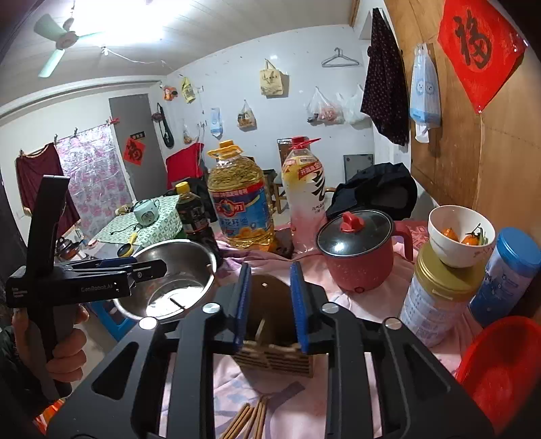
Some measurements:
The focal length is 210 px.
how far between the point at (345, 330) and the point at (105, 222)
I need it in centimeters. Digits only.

265.9

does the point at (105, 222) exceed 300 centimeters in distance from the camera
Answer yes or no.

no

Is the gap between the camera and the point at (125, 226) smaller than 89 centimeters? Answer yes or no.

no

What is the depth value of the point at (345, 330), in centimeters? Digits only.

6.1

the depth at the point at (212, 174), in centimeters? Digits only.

56.6

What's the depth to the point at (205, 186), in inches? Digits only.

97.0

